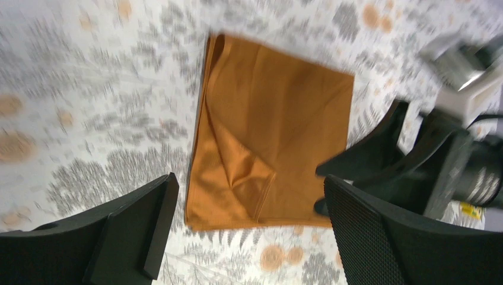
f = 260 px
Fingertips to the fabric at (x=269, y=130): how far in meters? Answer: 0.210 metres
